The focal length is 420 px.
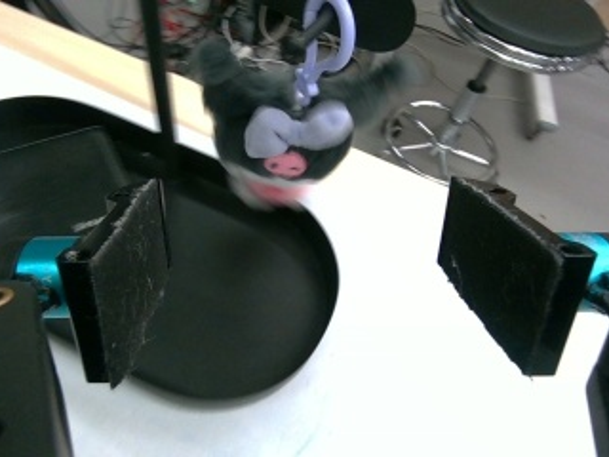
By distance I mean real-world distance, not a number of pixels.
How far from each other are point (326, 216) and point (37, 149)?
0.715 ft

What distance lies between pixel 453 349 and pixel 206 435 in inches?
6.53

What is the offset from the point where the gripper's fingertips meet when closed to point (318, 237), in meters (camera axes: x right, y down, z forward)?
(0.009, -0.001, 0.166)

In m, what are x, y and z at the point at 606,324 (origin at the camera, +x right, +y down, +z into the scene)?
(0.216, 0.069, 0.314)

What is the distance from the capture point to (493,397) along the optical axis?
26.8cm

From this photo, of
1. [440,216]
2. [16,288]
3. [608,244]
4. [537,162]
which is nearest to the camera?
[16,288]

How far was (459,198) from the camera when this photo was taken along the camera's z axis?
4.15 inches

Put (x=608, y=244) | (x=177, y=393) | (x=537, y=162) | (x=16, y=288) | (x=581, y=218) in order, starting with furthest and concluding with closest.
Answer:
(x=537, y=162)
(x=581, y=218)
(x=177, y=393)
(x=608, y=244)
(x=16, y=288)

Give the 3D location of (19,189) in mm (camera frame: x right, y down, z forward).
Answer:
(-193, -26, 264)

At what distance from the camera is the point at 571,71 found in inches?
32.54

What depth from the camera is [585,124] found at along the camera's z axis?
1555 mm

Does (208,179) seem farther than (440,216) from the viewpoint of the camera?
No

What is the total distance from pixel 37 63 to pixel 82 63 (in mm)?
41

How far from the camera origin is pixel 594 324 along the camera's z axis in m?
0.313

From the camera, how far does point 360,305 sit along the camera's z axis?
0.285 m

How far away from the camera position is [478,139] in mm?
1337

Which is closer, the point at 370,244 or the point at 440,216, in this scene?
the point at 370,244

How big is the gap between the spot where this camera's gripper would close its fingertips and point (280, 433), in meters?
0.161

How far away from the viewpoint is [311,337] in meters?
0.261

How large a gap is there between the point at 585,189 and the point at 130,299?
157.9 centimetres

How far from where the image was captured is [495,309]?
94 mm

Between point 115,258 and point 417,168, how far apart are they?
1.196m

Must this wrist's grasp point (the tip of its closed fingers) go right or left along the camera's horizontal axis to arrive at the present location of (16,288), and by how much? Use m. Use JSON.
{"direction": "left", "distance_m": 0.048}

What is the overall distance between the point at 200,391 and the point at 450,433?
14.9cm

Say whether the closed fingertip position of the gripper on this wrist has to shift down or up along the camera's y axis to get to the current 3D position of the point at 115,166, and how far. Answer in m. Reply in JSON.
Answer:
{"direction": "up", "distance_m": 0.051}

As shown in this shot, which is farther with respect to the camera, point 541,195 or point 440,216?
point 541,195

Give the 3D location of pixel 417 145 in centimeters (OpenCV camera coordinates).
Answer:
(33.2, -24.6, 125.5)
